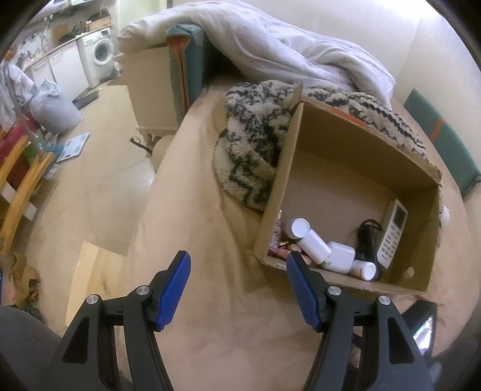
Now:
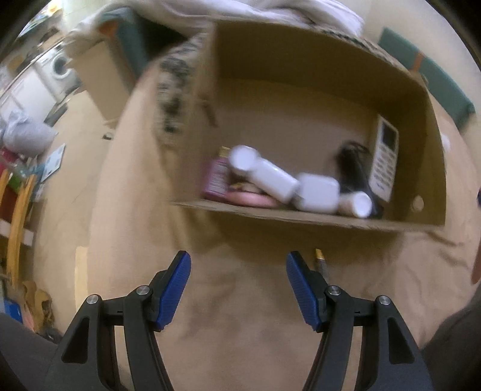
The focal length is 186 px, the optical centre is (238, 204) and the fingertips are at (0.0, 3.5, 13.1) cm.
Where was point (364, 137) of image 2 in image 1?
[380, 216]
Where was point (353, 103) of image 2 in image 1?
[379, 186]
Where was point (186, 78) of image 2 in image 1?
[255, 134]
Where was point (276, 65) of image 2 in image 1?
[332, 148]
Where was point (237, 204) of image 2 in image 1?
[283, 258]
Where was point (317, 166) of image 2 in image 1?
[342, 236]
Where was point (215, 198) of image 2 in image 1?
[268, 251]
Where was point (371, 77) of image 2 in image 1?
[399, 172]
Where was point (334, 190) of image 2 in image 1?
[351, 257]
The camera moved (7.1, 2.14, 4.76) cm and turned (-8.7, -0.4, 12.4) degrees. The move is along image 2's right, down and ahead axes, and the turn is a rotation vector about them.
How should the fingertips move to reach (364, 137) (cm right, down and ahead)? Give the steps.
In image 1: (380, 216)
Lens distortion: too large to triangulate
Estimated depth ≈ 20.6 cm
Right of the camera ≈ 17.9 cm
Down from the camera ≈ -9.5 cm
Offset = (right, down, depth) − fingertips = (17.9, -9.5, 20.6) − (0.0, 3.5, 13.1) = (17.9, -13.0, 7.5) cm
Is that point where the fingertips would close? no
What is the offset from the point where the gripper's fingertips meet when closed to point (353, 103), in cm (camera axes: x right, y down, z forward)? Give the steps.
In image 1: (379, 186)
Lens distortion: too large to triangulate
Estimated depth ≈ 20.8 cm
Right of the camera ≈ 17.4 cm
Down from the camera ≈ -15.2 cm
Offset = (right, down, depth) − fingertips = (17.4, -15.2, 20.8) − (0.0, 3.5, 13.1) = (17.4, -18.7, 7.7) cm
Is that point where the fingertips would close? no
